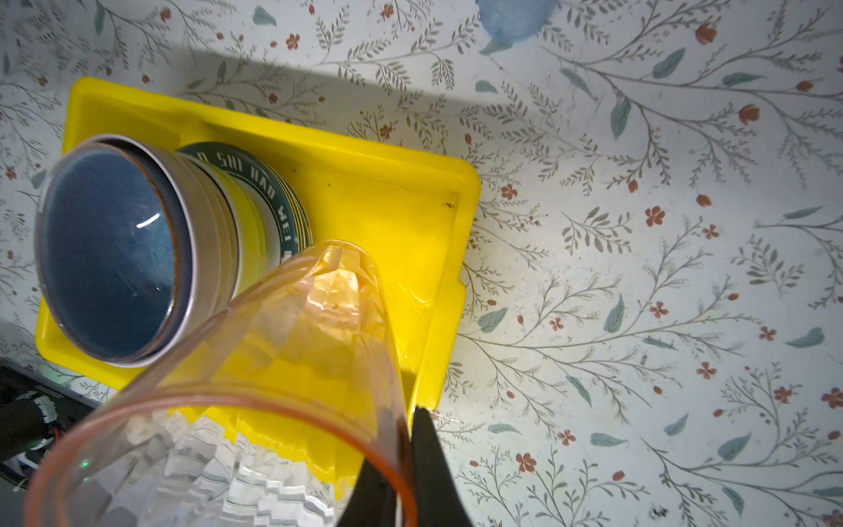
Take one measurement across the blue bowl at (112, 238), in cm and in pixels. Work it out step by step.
Real span ≈ 14.0 cm
Edges: (103, 144), (122, 361)
Span in the image = √((122 - 103)² + (361 - 144)²) = 218 px
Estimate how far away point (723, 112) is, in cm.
25.3
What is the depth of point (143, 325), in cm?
22.7
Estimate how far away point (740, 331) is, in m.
0.26
